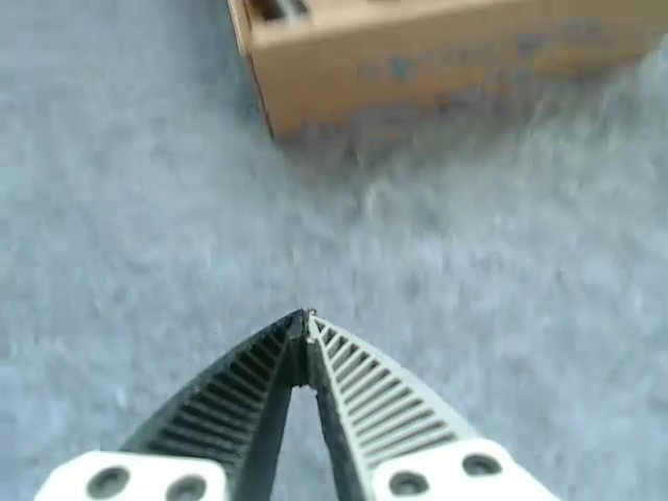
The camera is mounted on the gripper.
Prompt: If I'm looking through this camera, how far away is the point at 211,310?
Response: 16.0 cm

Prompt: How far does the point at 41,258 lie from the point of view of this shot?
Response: 16.9 cm

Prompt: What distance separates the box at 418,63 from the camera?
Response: 15.4 cm

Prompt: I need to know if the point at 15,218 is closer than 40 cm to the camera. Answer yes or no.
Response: Yes

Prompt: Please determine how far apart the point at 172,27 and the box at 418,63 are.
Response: 11.4 cm

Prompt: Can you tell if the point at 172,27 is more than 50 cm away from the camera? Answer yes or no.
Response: No

